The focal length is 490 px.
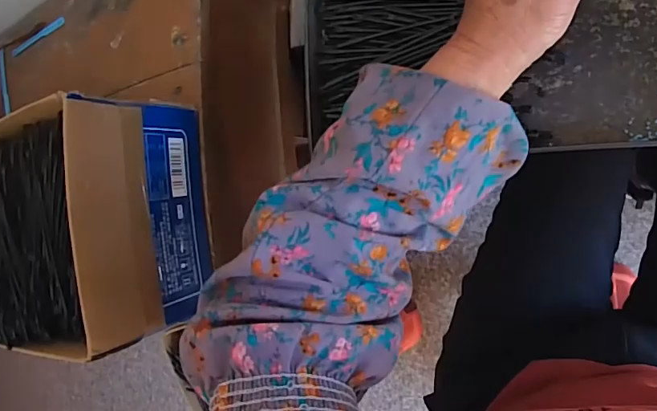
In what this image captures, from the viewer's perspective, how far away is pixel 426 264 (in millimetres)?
999

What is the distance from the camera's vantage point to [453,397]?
432 millimetres

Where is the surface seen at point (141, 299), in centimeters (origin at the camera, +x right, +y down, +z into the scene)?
(-15.1, 7.0, 36.6)

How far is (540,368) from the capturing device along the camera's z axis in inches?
14.30

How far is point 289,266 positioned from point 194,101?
0.863ft

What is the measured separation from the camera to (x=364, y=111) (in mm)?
238

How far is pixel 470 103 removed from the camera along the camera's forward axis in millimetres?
220

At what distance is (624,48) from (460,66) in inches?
4.97

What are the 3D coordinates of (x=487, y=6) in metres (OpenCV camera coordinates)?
(0.068, -0.091, 0.203)

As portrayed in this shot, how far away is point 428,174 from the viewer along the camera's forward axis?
0.234 meters

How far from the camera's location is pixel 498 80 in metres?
0.225

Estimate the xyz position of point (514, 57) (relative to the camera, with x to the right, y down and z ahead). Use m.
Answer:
(0.084, -0.070, 0.211)

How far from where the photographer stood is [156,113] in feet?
1.350

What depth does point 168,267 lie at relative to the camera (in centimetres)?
40.5

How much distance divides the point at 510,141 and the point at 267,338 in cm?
15.9
